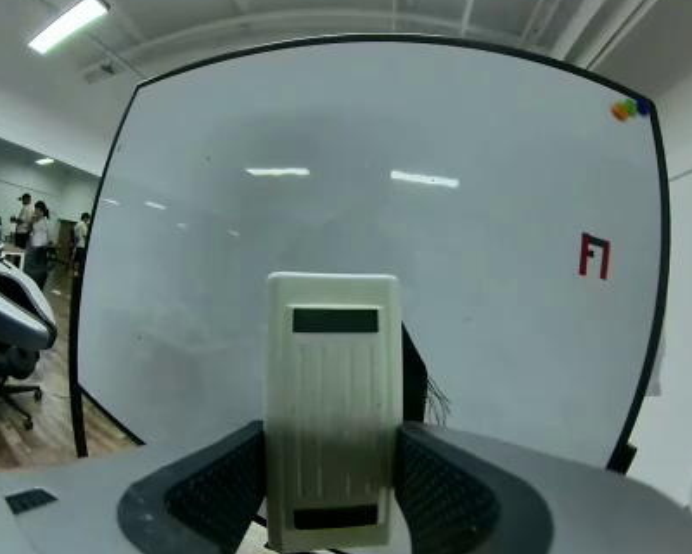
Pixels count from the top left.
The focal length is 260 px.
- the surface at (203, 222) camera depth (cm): 43.2
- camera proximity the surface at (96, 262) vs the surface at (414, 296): surface at (414, 296)
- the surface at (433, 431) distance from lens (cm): 8.2
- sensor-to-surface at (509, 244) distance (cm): 32.5
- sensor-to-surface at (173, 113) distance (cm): 49.1
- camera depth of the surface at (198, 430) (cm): 39.7
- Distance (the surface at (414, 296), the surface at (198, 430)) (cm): 45.3
